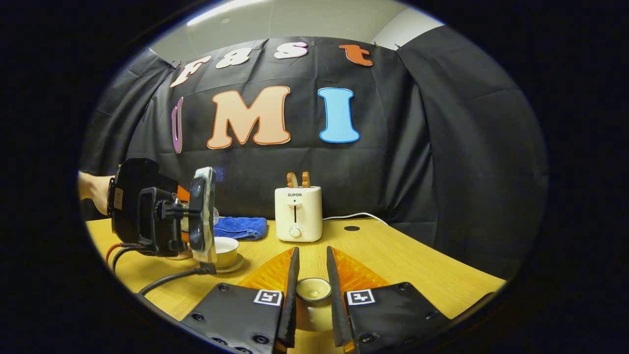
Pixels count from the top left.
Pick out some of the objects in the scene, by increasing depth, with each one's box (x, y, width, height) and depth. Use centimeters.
white bowl: [296, 278, 35, 25]; 8.2 cm
white cup: [214, 237, 25, 31]; 23.4 cm
white toaster: [275, 186, 48, 56]; 39.0 cm
blue towel: [214, 217, 53, 23]; 42.5 cm
orange letter: [207, 86, 83, 63]; 57.2 cm
blue letter: [318, 88, 42, 55]; 60.2 cm

